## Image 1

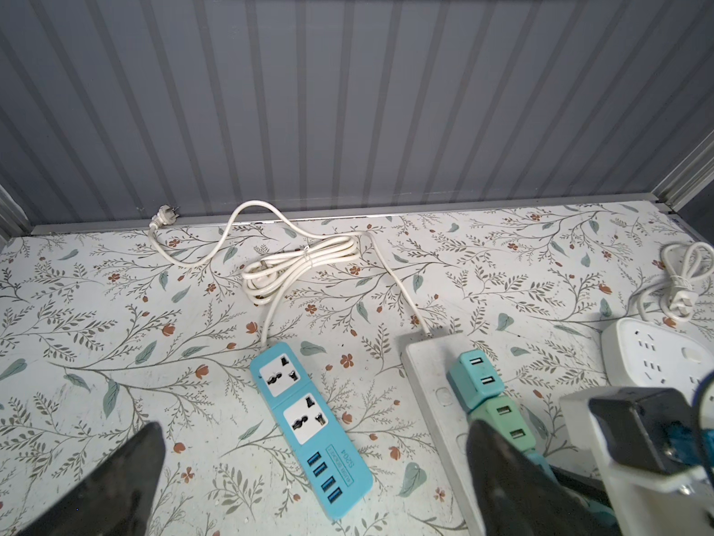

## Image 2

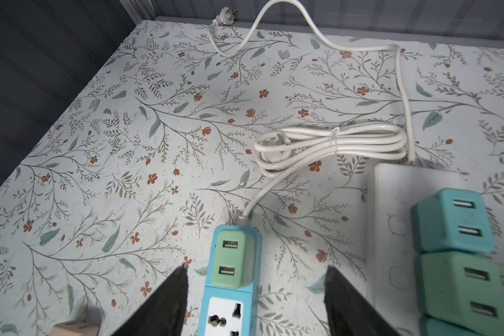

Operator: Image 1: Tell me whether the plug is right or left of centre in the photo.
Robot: Right.
